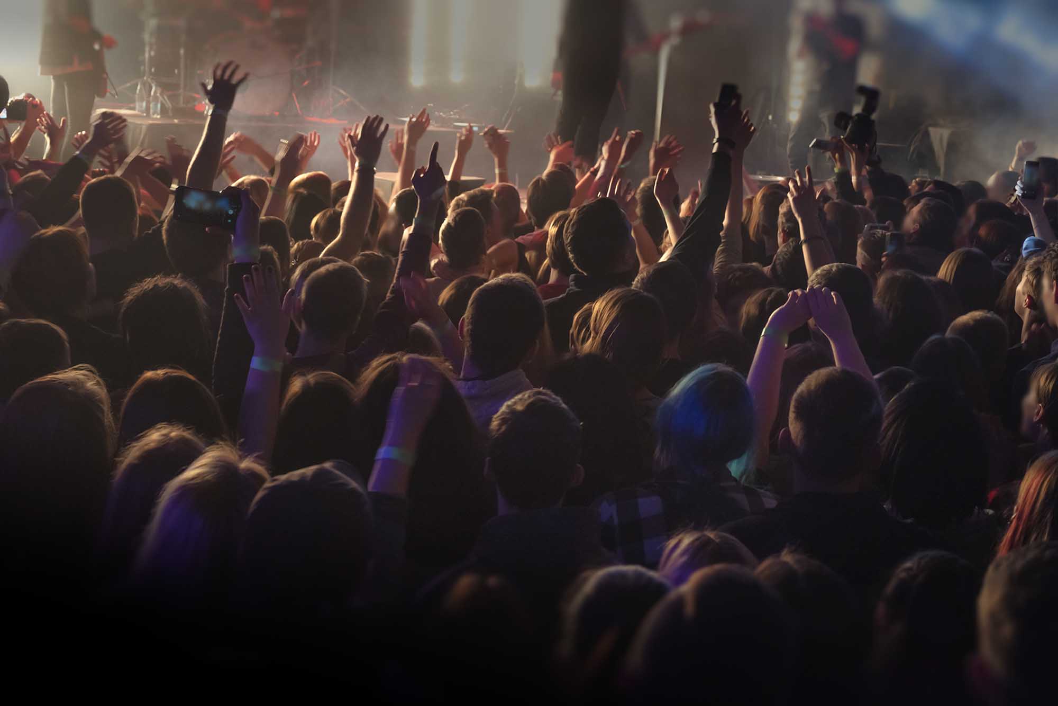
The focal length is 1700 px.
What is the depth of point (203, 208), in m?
3.79
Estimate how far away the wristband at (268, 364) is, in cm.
350.0
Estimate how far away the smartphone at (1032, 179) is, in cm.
640.0
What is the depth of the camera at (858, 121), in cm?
730.0
